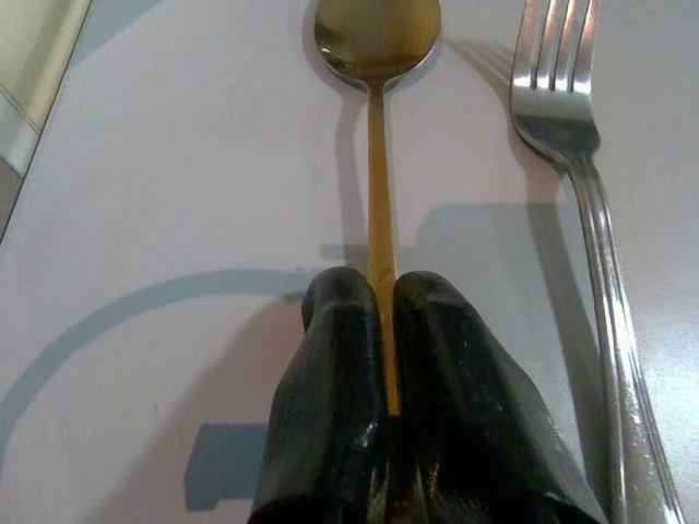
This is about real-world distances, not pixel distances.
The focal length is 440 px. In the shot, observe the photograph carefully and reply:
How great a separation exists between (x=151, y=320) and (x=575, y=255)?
10.7 cm

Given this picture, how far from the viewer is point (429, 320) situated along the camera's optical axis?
7.4 centimetres

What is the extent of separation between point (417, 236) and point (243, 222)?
0.154 feet

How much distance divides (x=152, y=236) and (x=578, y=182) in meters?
0.113

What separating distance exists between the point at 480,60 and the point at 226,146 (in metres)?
0.080

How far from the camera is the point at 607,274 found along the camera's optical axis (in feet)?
0.342

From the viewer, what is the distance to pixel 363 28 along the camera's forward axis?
0.132 metres

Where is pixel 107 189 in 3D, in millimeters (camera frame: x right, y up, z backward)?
(-69, 19, -125)

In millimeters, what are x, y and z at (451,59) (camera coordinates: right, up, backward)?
(31, 60, -133)

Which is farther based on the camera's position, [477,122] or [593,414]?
[477,122]

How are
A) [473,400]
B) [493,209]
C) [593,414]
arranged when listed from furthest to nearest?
[493,209], [593,414], [473,400]

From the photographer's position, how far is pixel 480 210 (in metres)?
0.118

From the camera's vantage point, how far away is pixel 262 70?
0.140 m

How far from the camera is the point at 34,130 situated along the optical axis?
0.429ft

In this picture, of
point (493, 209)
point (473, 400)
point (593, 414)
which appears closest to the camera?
point (473, 400)

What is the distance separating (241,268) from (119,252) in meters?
0.033

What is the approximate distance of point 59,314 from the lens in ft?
0.361

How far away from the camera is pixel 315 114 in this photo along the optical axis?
0.418 feet

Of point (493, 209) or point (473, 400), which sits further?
point (493, 209)

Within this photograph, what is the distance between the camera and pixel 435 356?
68 mm

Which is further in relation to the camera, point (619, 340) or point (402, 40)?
point (402, 40)

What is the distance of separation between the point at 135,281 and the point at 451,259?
81mm

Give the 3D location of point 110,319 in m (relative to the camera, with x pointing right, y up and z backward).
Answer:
(-0.059, -0.015, -0.109)
